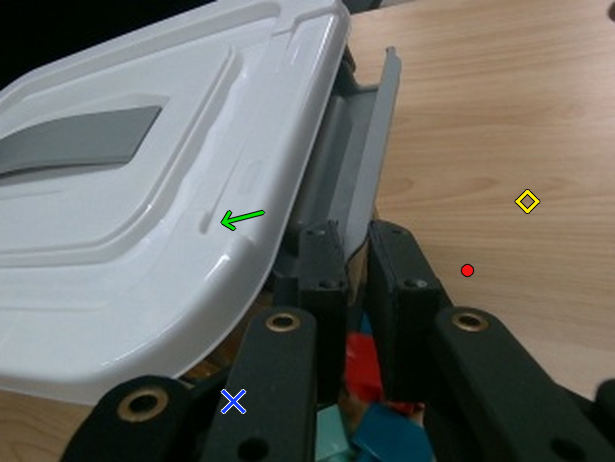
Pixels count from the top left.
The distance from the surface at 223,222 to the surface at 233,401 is 49 mm.
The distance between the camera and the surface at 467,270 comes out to 213 mm.
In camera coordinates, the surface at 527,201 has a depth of 224 mm.
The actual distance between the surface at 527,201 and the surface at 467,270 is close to 53 mm.
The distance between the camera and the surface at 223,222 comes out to 96 mm.
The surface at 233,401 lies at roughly 54 mm from the camera.
